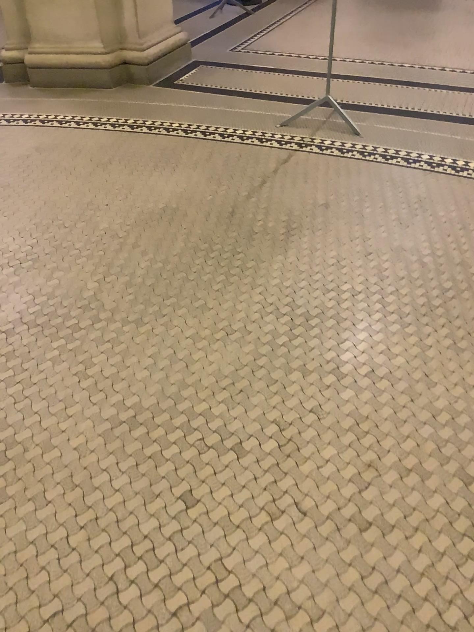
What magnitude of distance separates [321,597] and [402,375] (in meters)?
0.76

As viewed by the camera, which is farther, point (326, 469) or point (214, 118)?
point (214, 118)

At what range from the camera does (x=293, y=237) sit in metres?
2.35

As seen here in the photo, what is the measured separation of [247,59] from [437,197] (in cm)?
265

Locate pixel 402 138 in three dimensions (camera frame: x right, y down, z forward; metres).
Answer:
(1.01, -1.04, 3.18)

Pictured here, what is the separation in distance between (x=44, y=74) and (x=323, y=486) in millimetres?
3924

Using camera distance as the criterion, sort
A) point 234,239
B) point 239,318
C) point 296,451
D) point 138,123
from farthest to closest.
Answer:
point 138,123, point 234,239, point 239,318, point 296,451

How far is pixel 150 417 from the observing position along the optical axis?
1591mm

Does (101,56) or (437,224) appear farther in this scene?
(101,56)

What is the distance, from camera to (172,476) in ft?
4.71

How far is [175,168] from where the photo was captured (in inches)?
115

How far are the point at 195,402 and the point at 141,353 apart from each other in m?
0.30

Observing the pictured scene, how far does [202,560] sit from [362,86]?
361 cm

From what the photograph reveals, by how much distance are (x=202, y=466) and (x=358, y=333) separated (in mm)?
744

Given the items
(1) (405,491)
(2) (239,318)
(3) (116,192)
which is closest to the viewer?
(1) (405,491)

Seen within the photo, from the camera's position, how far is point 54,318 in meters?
1.96

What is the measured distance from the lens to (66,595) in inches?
47.6

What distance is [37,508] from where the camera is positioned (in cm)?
137

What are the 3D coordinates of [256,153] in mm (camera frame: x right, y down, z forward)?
(121, -910, 3051)

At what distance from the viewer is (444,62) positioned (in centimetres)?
425

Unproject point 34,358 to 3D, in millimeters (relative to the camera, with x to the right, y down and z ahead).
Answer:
(-693, 168, 1802)

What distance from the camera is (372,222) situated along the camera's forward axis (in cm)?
243

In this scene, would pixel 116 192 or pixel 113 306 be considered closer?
pixel 113 306
